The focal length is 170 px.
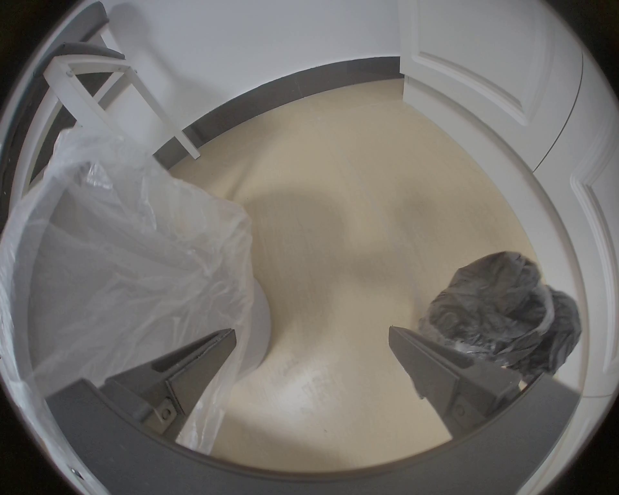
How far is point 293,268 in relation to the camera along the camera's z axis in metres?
0.24

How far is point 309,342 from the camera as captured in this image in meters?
0.20

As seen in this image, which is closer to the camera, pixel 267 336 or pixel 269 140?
pixel 267 336

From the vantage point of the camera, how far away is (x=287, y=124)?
408 millimetres

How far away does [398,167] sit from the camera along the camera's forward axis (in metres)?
0.27

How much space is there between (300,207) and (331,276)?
131 millimetres

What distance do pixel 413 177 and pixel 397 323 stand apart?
0.24 meters

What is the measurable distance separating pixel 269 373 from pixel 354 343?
0.405ft

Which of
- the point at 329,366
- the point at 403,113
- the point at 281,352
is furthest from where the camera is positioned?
the point at 403,113

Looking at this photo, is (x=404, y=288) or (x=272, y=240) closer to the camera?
(x=404, y=288)

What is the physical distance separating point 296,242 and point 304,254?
0.03 m

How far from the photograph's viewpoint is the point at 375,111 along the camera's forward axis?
0.35m

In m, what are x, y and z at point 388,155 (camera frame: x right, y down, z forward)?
(0.155, -0.181, 0.281)

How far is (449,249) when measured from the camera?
19.5 centimetres

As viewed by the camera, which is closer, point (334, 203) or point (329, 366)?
point (329, 366)

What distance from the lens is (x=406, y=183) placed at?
0.25m

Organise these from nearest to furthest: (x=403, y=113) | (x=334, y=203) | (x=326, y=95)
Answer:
(x=334, y=203), (x=403, y=113), (x=326, y=95)

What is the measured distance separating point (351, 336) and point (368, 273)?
83 millimetres

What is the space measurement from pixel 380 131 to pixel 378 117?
2.61 inches

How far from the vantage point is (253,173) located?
348 mm

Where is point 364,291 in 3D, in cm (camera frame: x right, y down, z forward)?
(7.1, 5.5, 20.7)

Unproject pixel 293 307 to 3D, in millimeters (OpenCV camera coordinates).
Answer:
(-22, 81, 222)

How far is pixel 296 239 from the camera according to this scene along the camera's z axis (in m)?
0.26
